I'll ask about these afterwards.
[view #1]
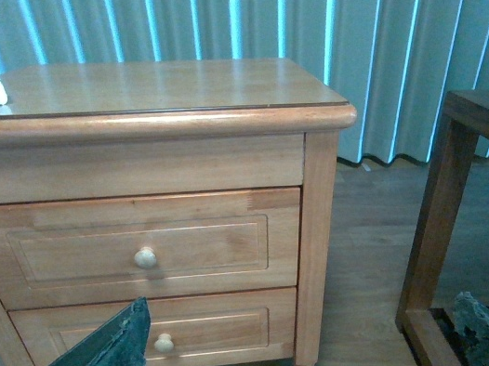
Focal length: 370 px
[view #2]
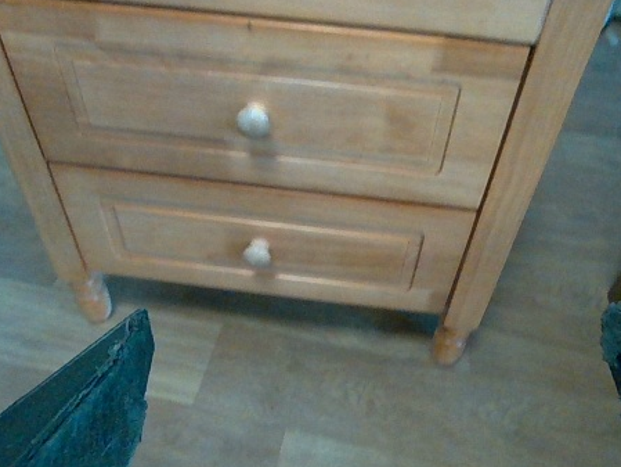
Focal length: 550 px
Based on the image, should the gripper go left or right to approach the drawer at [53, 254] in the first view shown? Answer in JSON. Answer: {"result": "left"}
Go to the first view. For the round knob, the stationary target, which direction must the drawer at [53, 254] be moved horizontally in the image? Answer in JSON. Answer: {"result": "right"}
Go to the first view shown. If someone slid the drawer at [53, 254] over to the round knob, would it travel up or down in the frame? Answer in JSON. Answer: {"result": "down"}
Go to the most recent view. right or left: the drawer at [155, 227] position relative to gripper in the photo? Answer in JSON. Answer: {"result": "left"}
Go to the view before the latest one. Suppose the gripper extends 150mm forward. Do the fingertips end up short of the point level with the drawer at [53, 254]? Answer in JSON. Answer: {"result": true}
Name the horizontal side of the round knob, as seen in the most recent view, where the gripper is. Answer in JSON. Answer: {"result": "right"}
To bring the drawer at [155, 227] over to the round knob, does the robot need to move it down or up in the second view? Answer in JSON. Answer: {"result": "up"}
